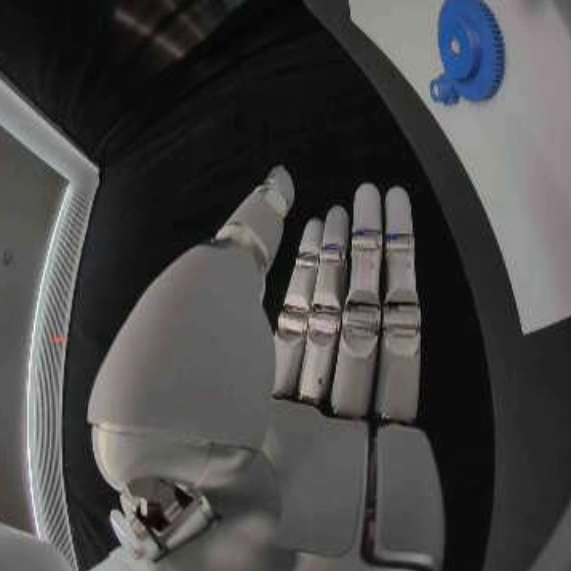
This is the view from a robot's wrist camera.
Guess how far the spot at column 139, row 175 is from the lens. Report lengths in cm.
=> 101.5 centimetres.
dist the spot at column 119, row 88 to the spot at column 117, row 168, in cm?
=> 48.7 centimetres.
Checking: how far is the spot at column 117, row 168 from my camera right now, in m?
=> 1.150 metres.
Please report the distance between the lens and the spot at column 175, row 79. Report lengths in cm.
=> 90.0 centimetres.
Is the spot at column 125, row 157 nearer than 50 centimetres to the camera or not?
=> No.
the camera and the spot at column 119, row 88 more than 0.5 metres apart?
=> Yes.
